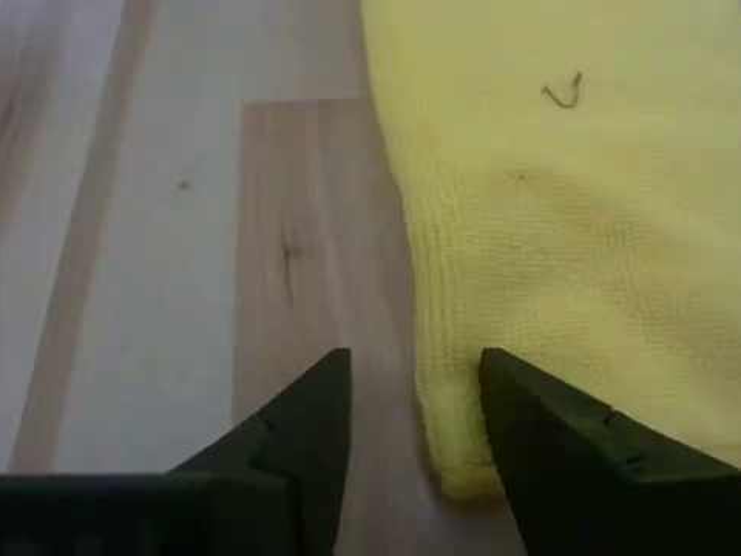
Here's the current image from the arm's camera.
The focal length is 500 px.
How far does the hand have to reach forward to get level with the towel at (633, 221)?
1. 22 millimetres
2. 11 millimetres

1. 22 millimetres

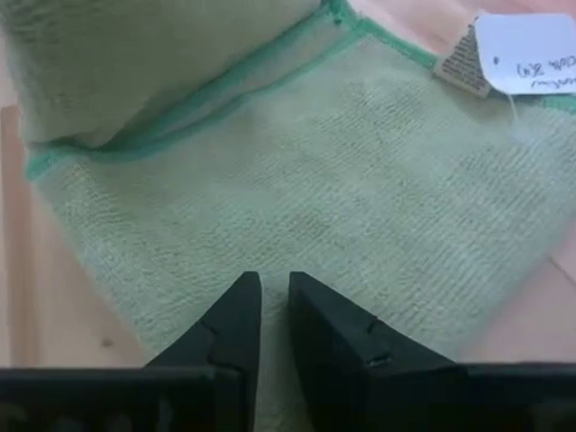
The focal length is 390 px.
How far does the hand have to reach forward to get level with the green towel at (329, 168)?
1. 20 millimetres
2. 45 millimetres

2. 45 millimetres

